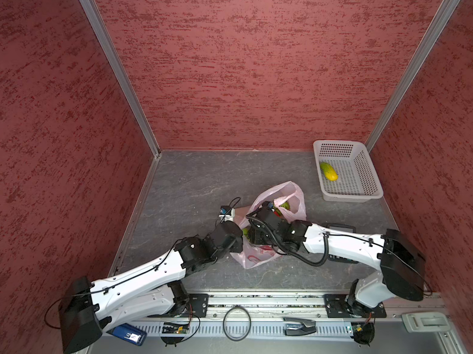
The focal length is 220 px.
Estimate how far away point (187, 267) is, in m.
0.52
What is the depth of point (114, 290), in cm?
43.6
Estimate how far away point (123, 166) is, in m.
0.96
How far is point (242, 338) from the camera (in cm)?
68.4
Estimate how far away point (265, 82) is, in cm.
94.9
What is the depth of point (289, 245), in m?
0.58
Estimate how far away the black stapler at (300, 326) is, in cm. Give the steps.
Physical size ≈ 10.1 cm
Endpoints: (285, 326), (316, 326)
Size in pixels = 316 - 285 = 31 px
Depth = focal length × physical size / size in pixels = 220 × 10.1 / 31 = 71.7 cm
